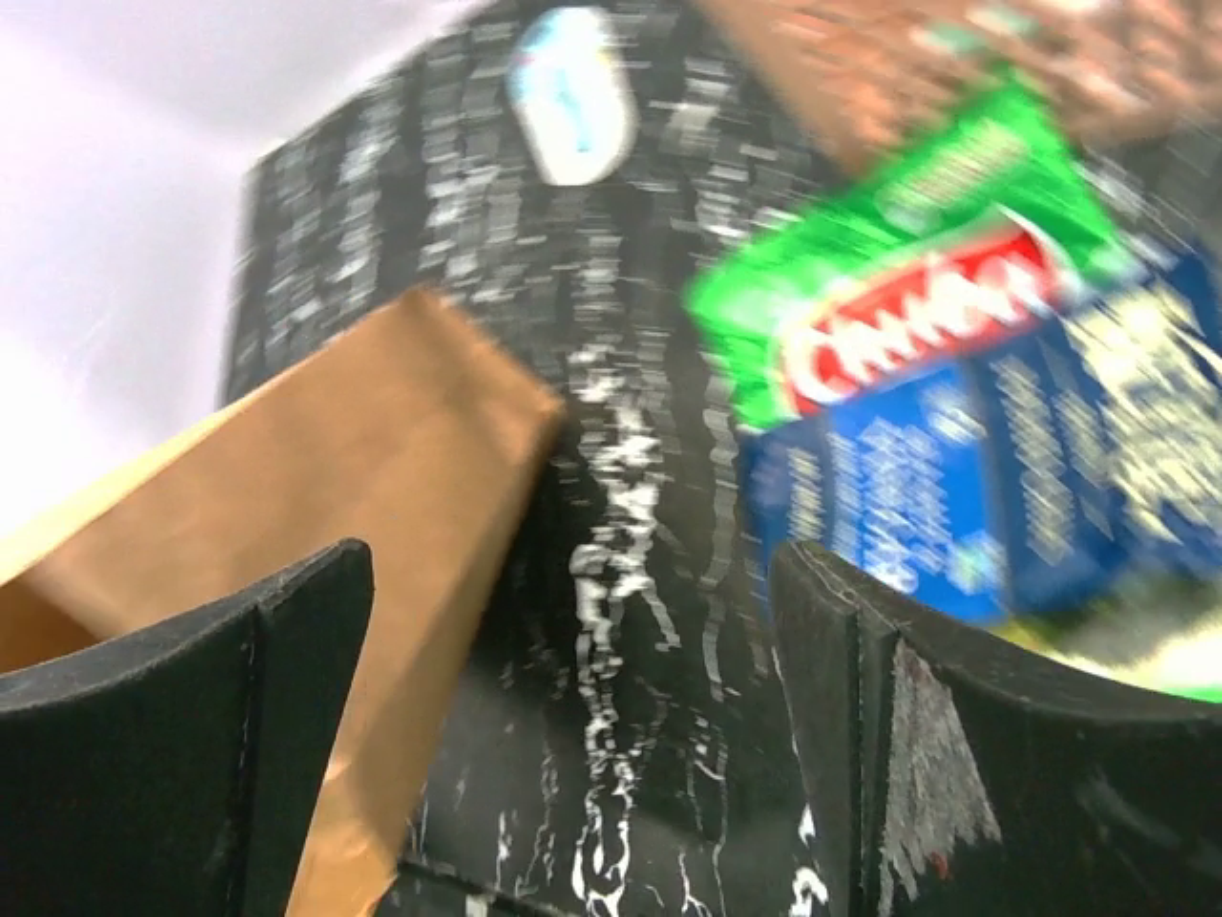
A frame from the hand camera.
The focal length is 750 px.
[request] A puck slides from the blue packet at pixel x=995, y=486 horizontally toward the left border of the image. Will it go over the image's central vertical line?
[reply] yes
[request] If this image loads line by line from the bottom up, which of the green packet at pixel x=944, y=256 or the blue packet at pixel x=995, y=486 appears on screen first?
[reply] the blue packet
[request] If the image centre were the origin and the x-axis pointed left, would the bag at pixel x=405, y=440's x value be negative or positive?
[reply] positive
